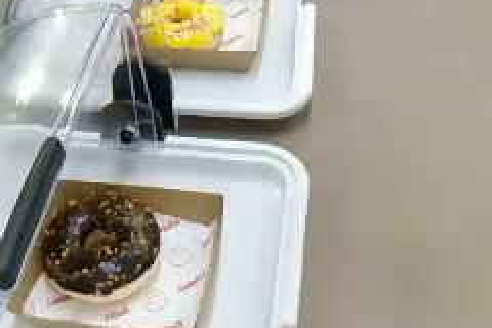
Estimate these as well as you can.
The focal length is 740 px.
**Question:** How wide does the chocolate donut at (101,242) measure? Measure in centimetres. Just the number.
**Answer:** 9.2

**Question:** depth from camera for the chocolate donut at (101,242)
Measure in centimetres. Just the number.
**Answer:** 55.7

